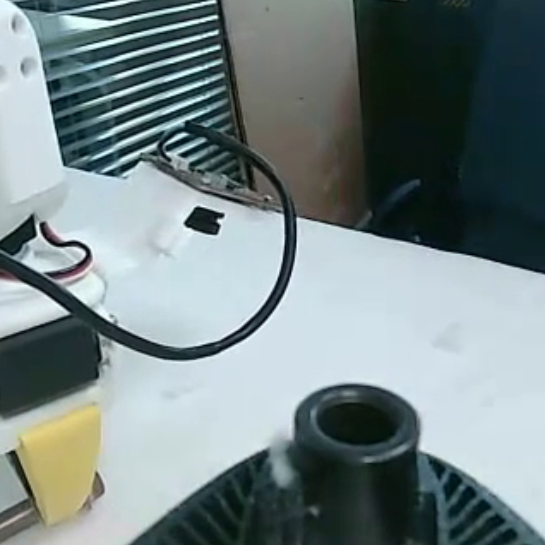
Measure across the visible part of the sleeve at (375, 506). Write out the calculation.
Actual span: about 1.8 cm
Edges: (300, 506), (417, 506)
Span in the image = 417 - 300 = 117 px
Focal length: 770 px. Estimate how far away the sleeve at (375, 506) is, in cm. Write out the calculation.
Distance = focal length * actual span / span in the image = 770 * 1.8 / 117 = 11.8 cm
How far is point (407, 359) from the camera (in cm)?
38.7
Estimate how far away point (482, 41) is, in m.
0.49
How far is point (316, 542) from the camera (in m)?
0.12
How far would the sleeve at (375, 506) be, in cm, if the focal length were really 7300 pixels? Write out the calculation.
Distance = focal length * actual span / span in the image = 7300 * 1.8 / 117 = 112.3 cm
